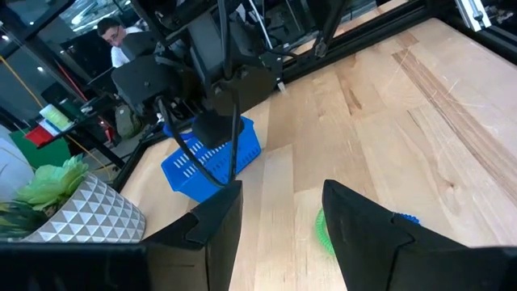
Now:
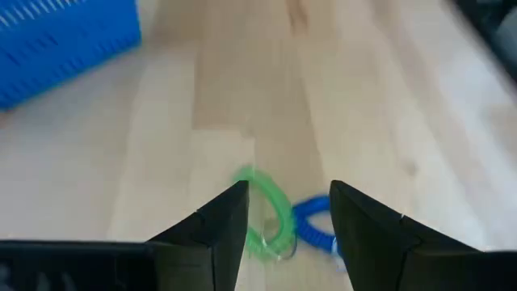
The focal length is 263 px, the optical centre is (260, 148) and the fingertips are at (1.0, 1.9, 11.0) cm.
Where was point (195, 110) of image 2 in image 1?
[294, 181]
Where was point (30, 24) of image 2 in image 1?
[210, 160]
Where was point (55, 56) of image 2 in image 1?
[221, 173]
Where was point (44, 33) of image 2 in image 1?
[215, 163]
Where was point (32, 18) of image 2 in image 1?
[211, 156]
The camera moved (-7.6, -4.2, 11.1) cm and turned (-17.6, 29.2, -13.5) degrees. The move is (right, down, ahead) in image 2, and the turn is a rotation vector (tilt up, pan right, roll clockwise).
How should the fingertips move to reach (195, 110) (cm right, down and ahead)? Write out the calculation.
Same point in image 1: (294, 181)
Lens distortion: small
With the camera's turn undone = (294, 181) rotated by (17.6, -29.2, 13.5) degrees = (155, 88)
Shift in x = 155 - 195 = -40 px
Pixels from centre = 155 - 260 = -105 px
Depth = (focal length * move right - pixels from centre * move ahead) / shift = (263 * (-7.6) - (-105) * 11.1) / (-40) = (-1998.8 - (-1165.5)) / (-40) = -833.3 / (-40) = 20.8 cm
Right of the camera = (x - centre x) * depth / focal length = (195 - 260) * 20.8 / 263 = -5.1 cm
Down from the camera = (y - centre y) * depth / focal length = (110 - 148) * 20.8 / 263 = -3.0 cm
Offset = (right, down, depth) - fingertips = (-5.1, -3.0, 20.8) - (1.0, 1.9, 11.0) = (-6.1, -4.9, 9.8) cm
If I closed now, would that point be between the fingertips? no
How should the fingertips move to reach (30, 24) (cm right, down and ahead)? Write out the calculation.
Same point in image 1: (210, 160)
Lens distortion: small, but the parallax is too slight for a reliable depth
Depth ≈ 18.4 cm
Right of the camera ≈ -16.3 cm
Down from the camera ≈ -8.8 cm
Offset = (right, down, depth) - fingertips = (-16.3, -8.8, 18.4) - (1.0, 1.9, 11.0) = (-17.3, -10.7, 7.4) cm
If I closed now, would that point be between the fingertips? no
